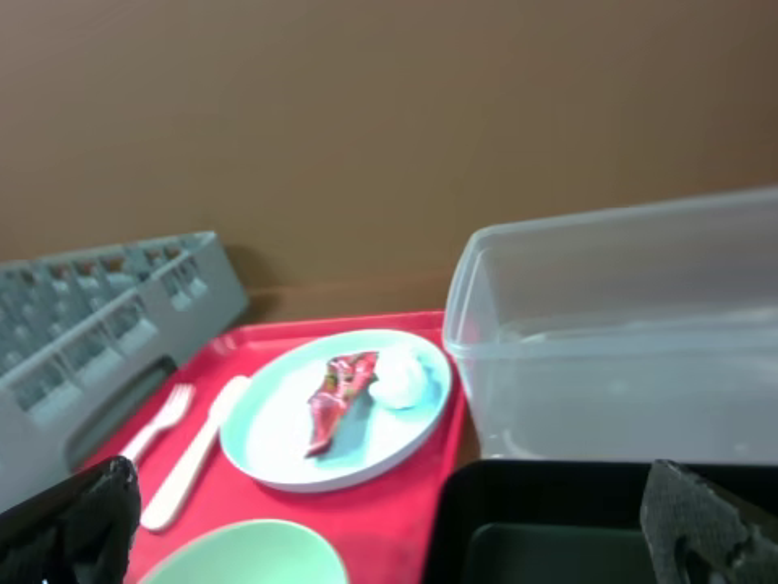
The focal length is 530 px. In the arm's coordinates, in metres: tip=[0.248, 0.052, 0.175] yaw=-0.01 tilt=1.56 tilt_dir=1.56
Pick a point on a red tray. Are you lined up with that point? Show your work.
Red tray: pixel (371, 518)
Where the gripper would land if lowered vertically: below the image
Offset right in the image ≈ -0.056 m
Offset up in the image ≈ 0.161 m
Image right, in the arm's axes = (cos(yaw), sin(yaw)) = (cos(-0.01), sin(-0.01)) = (1.000, -0.010)
Image up, in the arm's axes = (-sin(yaw), cos(yaw)) = (0.010, 1.000)
Move = offset right · image right + offset up · image up = -0.056 · (1.000, -0.010) + 0.161 · (0.010, 1.000) = (-0.054, 0.162) m
Goal = tip + move = (0.248, 0.052) + (-0.054, 0.162) = (0.194, 0.214) m
Length of the move = √((-0.054)² + 0.162²) = 0.171 m
Lined up (within 0.02 m)? 0.171 ≥ 0.02, so no
